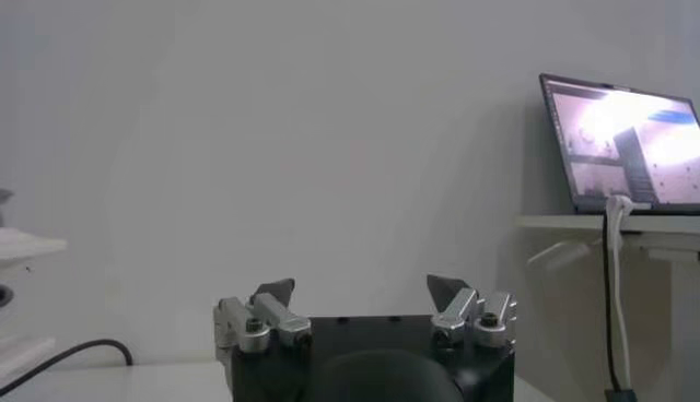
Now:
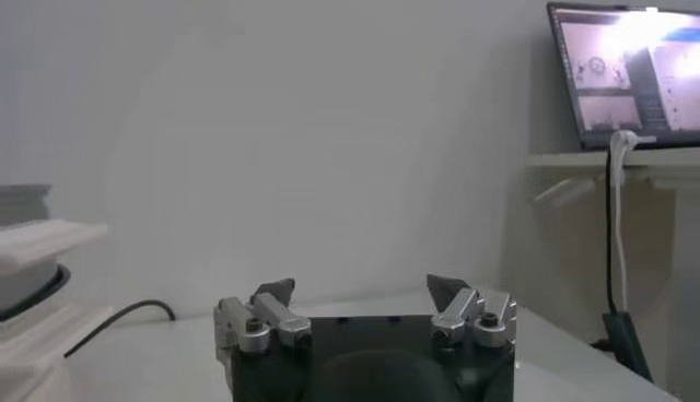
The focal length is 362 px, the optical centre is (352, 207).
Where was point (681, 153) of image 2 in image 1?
[679, 220]
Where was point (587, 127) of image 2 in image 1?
[580, 192]
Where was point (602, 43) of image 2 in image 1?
[591, 115]
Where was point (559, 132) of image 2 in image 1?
[551, 197]
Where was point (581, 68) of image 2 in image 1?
[572, 136]
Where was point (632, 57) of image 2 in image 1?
[620, 131]
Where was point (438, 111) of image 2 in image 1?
[433, 166]
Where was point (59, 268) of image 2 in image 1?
[1, 288]
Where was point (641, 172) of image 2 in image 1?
[636, 240]
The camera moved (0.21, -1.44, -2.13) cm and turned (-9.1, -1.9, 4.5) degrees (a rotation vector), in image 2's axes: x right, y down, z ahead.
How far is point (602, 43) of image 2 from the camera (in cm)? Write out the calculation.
Same point in image 1: (591, 115)
Lens distortion: small
Without the rotation = (591, 115) rotated by (9.1, 1.9, -4.5) degrees = (613, 27)
Parallax in y = 27 - 43 = -16 px
Pixels from centre = 27 - 207 = -180 px
Depth = (focal length × move down - pixels from centre × move ahead) / parallax = (362 × (-1.44) - (-180) × (-2.13)) / (-16) = (-521.28 - 383.4) / (-16) = -904.68 / (-16) = 56.5 cm
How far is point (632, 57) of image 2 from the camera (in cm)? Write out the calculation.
Same point in image 1: (620, 131)
Lens distortion: small
Without the rotation = (620, 131) rotated by (9.1, 1.9, -4.5) degrees = (645, 42)
Parallax in y = 42 - 57 = -15 px
Pixels from centre = 42 - 207 = -165 px
Depth = (focal length × move down - pixels from centre × move ahead) / parallax = (362 × (-1.44) - (-165) × (-2.13)) / (-15) = (-521.28 - 351.45) / (-15) = -872.73 / (-15) = 58.2 cm
